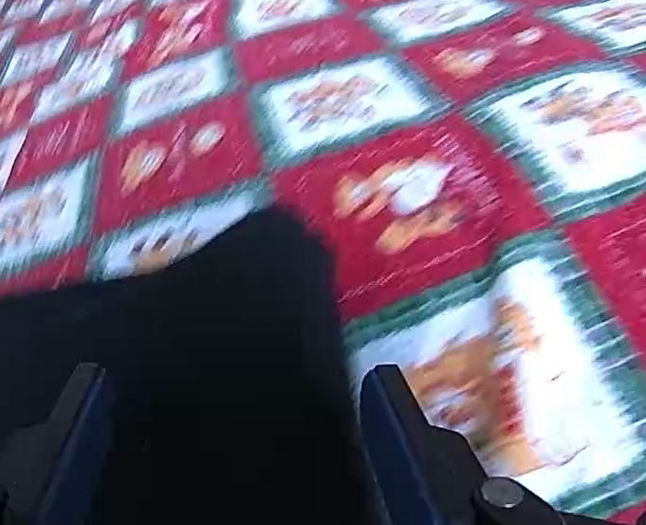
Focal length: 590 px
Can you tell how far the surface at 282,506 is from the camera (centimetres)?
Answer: Somewhere near 14.4 centimetres.
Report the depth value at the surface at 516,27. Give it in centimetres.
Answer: Approximately 32.2 centimetres.
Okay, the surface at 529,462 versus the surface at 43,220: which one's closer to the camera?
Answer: The closer one is the surface at 529,462.
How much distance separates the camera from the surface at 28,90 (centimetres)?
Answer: 48.6 centimetres or so.
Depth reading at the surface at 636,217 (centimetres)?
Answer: Roughly 18.5 centimetres.
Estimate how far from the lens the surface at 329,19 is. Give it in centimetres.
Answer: Around 40.6 centimetres.
